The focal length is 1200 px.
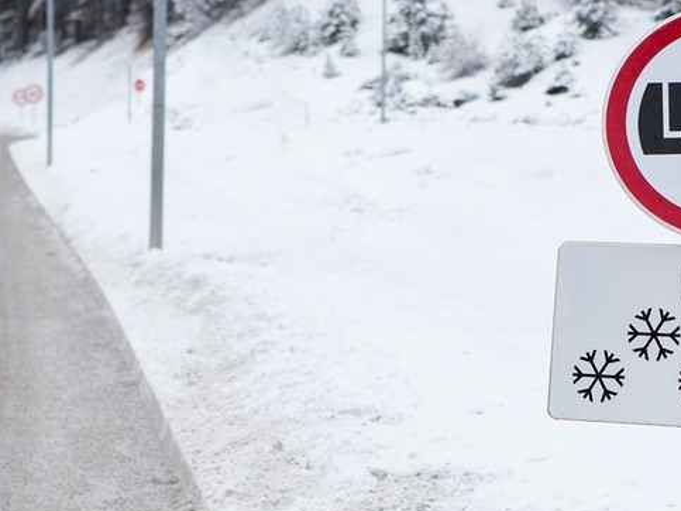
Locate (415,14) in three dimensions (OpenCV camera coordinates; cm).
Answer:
(344, -1106, 5459)

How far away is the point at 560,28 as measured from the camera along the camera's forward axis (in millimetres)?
48348

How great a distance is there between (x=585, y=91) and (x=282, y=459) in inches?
1514

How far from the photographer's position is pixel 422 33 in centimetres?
5437

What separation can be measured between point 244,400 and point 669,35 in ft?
16.8

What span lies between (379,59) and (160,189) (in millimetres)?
41320

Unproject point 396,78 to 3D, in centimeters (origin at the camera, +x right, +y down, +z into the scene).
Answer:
(242, -757, 5092)

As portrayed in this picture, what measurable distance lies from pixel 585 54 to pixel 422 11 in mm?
10402

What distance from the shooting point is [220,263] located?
45.1 feet

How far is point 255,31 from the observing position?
64101mm

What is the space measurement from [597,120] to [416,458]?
3432 cm

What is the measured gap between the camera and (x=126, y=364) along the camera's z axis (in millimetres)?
9766

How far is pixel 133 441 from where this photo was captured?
753cm

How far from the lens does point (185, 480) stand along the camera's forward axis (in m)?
6.67

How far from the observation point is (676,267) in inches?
126

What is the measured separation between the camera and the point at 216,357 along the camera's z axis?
910 cm

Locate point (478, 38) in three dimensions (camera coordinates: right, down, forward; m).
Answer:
(6.14, -9.62, 52.59)
